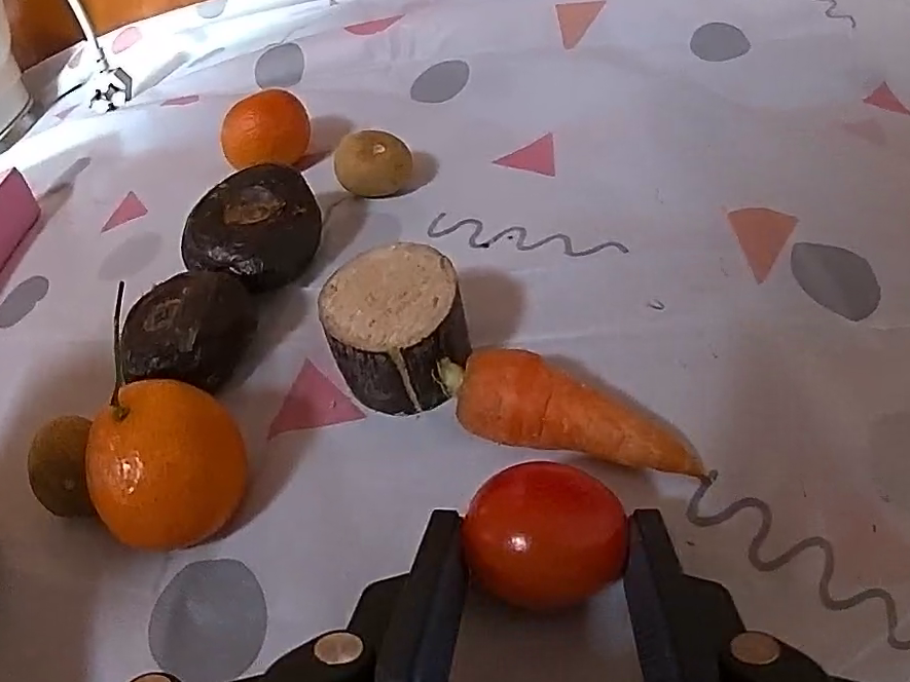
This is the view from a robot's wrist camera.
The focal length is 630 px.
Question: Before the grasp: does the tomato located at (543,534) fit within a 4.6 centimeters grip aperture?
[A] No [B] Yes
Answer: [B] Yes

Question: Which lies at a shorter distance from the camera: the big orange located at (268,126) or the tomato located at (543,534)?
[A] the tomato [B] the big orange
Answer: [A] the tomato

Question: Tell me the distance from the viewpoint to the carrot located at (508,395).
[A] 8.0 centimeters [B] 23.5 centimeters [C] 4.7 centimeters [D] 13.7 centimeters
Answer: [D] 13.7 centimeters

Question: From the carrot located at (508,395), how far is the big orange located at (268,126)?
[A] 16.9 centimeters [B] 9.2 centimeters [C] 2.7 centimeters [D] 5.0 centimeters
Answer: [A] 16.9 centimeters

